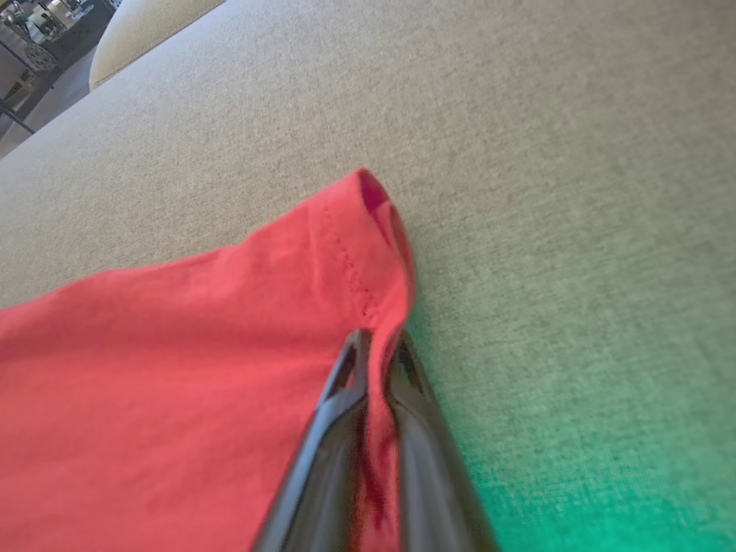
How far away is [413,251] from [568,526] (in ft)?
0.244

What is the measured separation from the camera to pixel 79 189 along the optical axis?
21.2 cm

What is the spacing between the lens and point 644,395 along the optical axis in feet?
0.249

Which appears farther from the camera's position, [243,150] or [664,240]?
[243,150]

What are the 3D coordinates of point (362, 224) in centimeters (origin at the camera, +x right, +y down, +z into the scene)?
(-0.2, -1.4, 10.5)

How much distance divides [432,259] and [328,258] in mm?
29

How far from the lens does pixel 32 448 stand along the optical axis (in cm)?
11.9

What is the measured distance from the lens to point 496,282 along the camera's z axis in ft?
0.319

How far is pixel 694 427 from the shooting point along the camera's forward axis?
0.071 meters

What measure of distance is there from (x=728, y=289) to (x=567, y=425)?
0.045m

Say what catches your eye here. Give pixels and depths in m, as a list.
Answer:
- red cloth (149, 367): 0.119 m

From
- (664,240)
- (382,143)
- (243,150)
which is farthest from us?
(243,150)

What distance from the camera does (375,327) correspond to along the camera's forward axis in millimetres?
97

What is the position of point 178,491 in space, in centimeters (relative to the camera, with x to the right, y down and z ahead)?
(-4.9, 5.6, 9.4)

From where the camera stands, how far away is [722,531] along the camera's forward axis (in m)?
0.062

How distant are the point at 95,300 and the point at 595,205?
0.157m

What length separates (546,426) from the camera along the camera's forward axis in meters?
0.080

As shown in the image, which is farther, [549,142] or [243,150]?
[243,150]
